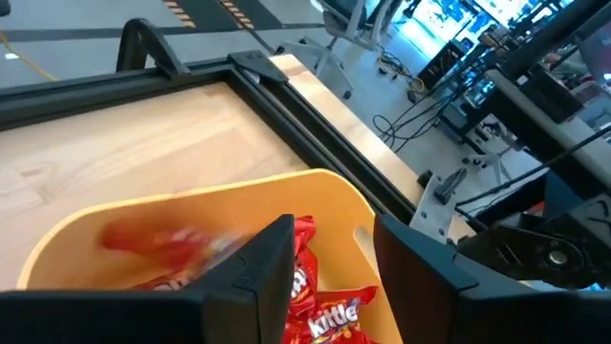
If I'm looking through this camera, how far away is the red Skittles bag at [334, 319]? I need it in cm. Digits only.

22.3

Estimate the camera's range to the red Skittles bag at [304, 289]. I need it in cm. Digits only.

23.5

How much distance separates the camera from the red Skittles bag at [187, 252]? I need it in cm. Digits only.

19.5

